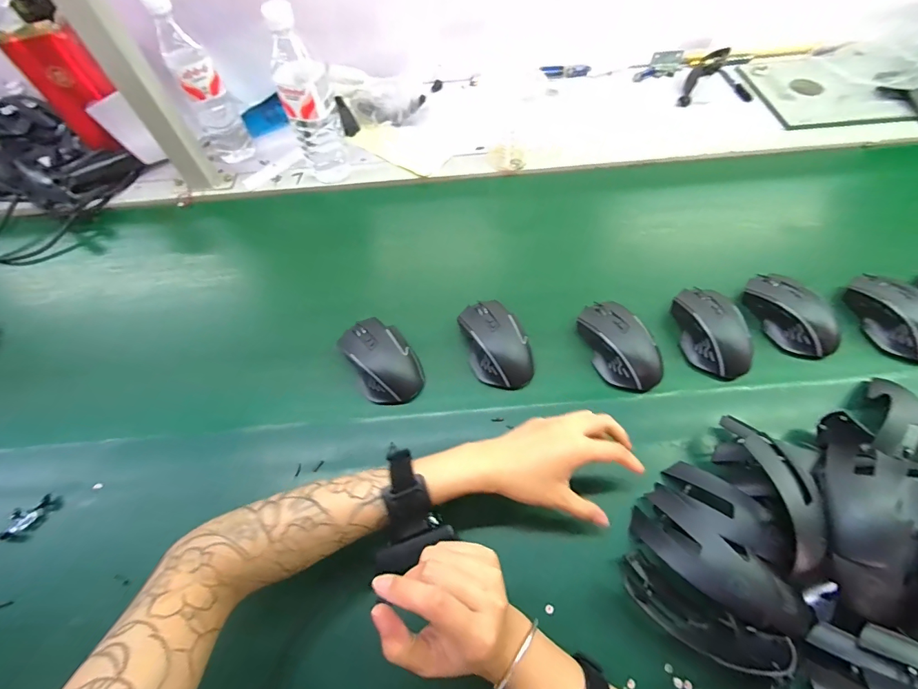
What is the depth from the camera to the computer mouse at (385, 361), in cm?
48.1
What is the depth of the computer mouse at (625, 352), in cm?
47.8
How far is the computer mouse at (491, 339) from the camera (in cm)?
49.1
